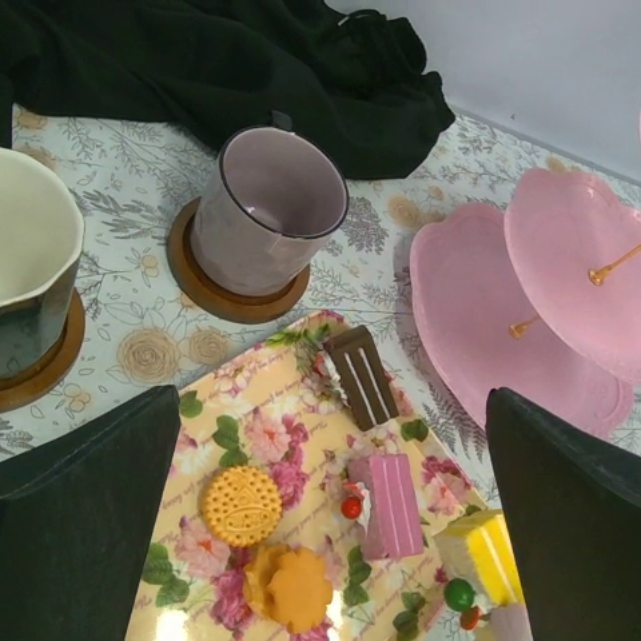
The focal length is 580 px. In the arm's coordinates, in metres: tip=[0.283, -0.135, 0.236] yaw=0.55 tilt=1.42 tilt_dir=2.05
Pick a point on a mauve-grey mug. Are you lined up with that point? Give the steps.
Mauve-grey mug: at (258, 257)
Where the gripper would land if lowered straight down: (158, 541)
Gap right in the picture: about 0.024 m
Gap up in the picture: about 0.166 m
Picture right, in the arm's axes = (cos(yaw), sin(yaw)) = (cos(0.55), sin(0.55)) = (0.853, 0.523)
Picture up, in the arm's axes = (-sin(yaw), cos(yaw)) = (-0.523, 0.853)
Move = gap right * picture right + gap up * picture up = 0.024 * (0.853, 0.523) + 0.166 * (-0.523, 0.853) = (-0.066, 0.154) m
New position = tip + move = (0.283, -0.135) + (-0.066, 0.154) = (0.217, 0.019) m
Length of the move = sqrt((-0.066)^2 + 0.154^2) = 0.168 m
Lined up (within 0.02 m)? 0.168 >= 0.02, so no
